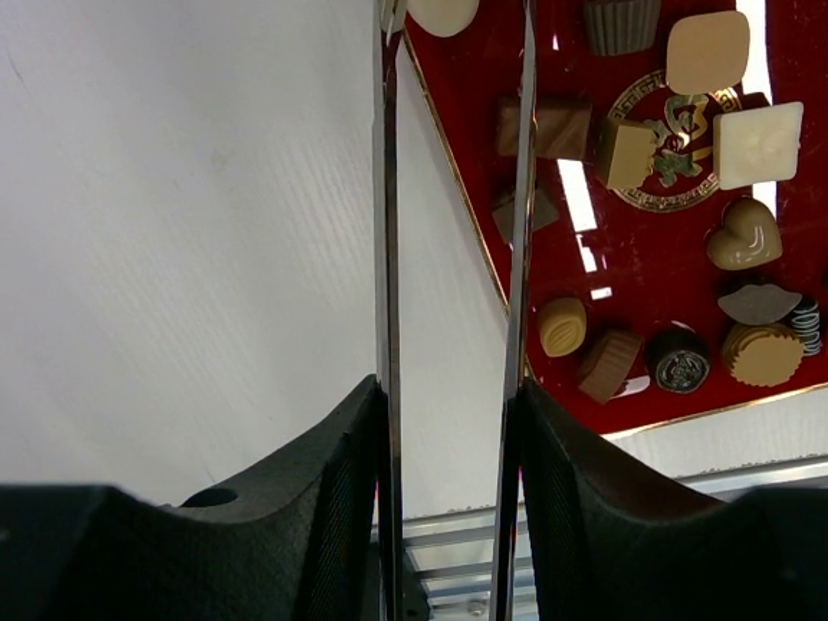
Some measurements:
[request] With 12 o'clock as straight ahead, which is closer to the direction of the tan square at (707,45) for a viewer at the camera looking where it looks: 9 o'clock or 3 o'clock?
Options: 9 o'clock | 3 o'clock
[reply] 3 o'clock
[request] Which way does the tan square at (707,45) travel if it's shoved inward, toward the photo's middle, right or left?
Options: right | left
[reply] left
